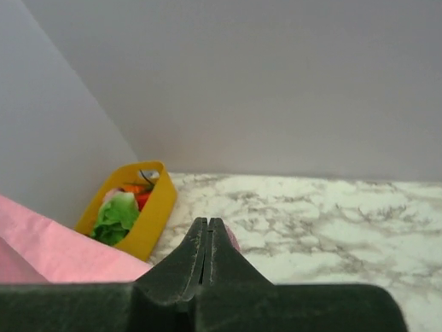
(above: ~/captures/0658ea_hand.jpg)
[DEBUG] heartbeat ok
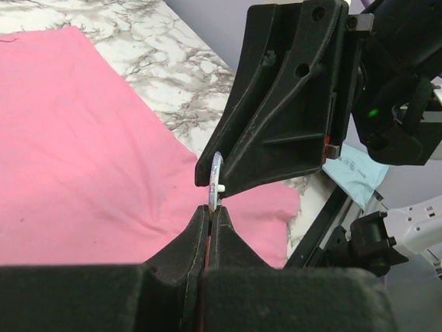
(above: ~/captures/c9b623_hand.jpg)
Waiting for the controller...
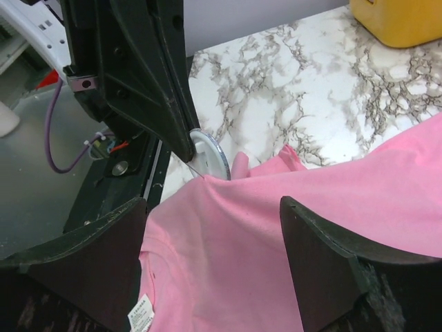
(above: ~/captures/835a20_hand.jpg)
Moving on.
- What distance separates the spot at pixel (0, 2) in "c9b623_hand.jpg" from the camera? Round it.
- Approximately 56 centimeters.
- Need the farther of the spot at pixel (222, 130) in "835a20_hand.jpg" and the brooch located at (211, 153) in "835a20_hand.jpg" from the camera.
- The spot at pixel (222, 130) in "835a20_hand.jpg".
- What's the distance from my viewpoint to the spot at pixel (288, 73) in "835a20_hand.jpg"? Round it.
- Approximately 46 centimeters.
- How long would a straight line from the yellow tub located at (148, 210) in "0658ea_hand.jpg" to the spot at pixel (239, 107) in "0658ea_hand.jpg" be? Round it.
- Approximately 35 centimeters.
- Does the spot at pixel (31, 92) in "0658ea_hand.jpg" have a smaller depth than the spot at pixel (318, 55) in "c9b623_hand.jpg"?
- No.
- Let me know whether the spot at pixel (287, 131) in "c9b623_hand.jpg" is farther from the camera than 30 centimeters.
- No.
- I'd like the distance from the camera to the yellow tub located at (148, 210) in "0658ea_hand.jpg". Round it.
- Approximately 87 centimeters.
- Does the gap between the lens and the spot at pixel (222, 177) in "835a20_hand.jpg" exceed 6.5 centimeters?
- Yes.
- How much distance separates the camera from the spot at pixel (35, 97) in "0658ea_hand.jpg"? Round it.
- Approximately 87 centimeters.
